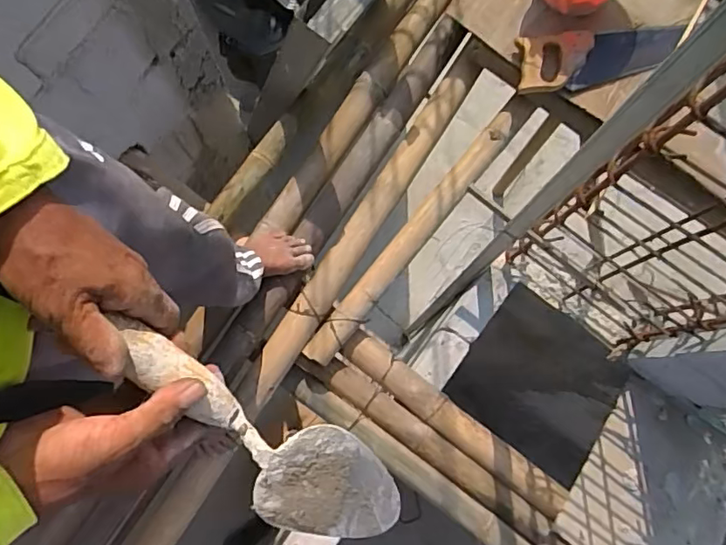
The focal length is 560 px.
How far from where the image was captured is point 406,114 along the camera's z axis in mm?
1254

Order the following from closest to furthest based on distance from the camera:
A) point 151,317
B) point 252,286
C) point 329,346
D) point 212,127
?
point 151,317 → point 252,286 → point 329,346 → point 212,127

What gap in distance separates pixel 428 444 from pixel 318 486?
886 mm

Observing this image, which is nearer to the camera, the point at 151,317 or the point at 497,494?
the point at 151,317

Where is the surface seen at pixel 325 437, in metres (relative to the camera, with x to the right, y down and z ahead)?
(-0.025, 0.109, 0.372)

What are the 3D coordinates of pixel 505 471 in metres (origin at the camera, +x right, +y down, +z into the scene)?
(0.305, 0.424, 1.196)

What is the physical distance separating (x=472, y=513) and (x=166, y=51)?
1.19 meters

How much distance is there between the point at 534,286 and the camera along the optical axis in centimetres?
133.1

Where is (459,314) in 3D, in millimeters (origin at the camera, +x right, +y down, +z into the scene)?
(231, 101, 1342)

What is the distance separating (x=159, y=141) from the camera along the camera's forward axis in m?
1.34

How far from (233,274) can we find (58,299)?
1.713 ft

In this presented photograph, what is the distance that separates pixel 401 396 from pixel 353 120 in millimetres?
626

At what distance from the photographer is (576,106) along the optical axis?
1.18 meters

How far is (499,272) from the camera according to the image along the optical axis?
4.396 feet

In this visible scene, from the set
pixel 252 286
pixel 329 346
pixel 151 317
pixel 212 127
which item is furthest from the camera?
pixel 212 127

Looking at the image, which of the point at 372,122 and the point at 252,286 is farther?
the point at 372,122

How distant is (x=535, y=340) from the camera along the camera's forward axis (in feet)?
5.39

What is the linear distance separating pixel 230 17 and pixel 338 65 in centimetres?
115.1

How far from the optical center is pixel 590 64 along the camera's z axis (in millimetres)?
1171

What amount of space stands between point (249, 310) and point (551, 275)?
26.94 inches

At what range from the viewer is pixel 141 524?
111.4 centimetres

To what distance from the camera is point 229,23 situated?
222.3cm

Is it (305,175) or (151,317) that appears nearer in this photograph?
(151,317)
